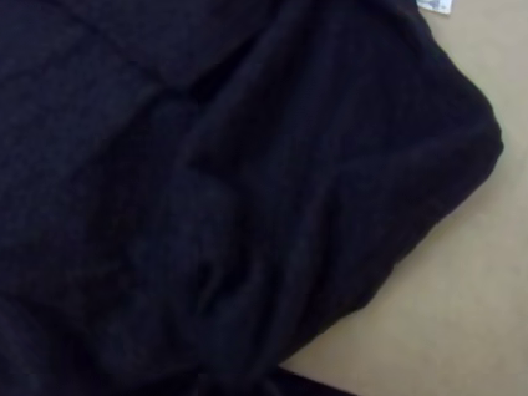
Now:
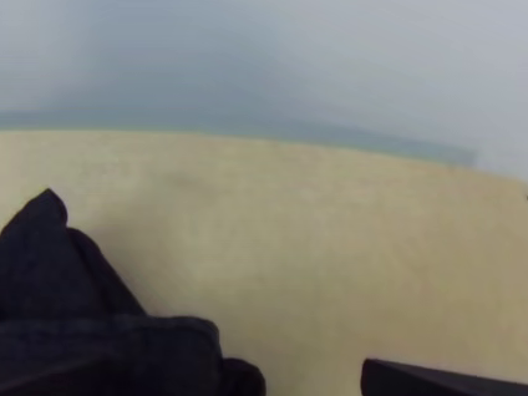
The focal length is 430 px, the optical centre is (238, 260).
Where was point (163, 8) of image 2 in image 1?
out of view
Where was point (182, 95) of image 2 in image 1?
out of view
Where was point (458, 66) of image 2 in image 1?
out of view
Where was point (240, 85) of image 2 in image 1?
out of view
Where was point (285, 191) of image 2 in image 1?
out of view
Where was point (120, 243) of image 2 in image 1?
out of view
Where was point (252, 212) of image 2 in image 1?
out of view
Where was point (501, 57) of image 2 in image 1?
out of view
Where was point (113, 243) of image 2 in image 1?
out of view
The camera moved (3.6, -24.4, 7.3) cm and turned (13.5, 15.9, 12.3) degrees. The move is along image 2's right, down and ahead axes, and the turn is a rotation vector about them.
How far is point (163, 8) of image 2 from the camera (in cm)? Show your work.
Same point in image 1: out of view, so can't triangulate
Depth by eye: about 23.9 cm
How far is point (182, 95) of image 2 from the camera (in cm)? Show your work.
Same point in image 1: out of view, so can't triangulate
Depth by eye: about 30.7 cm
